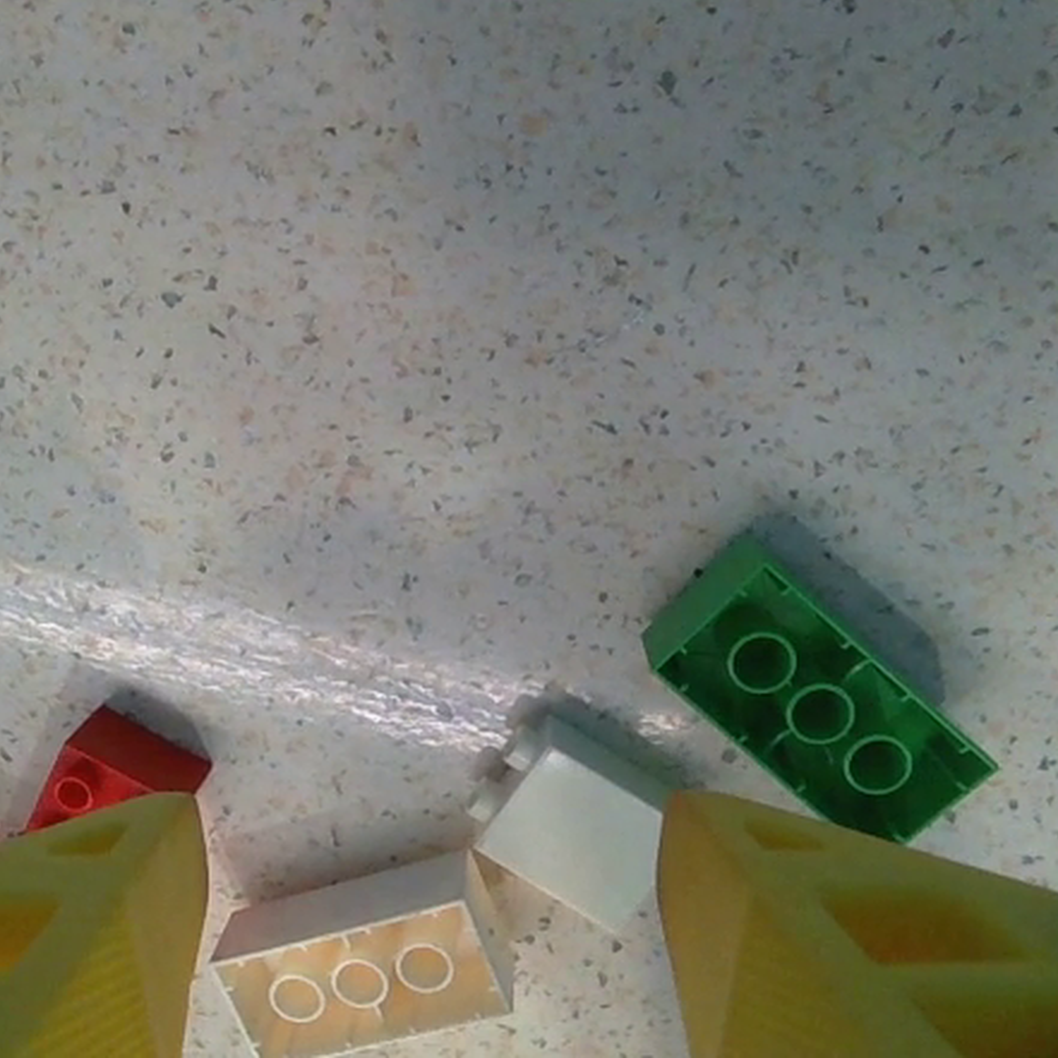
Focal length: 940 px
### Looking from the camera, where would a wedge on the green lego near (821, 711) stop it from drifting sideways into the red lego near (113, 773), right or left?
left

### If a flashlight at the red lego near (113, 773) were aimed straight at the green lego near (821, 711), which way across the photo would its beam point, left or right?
right

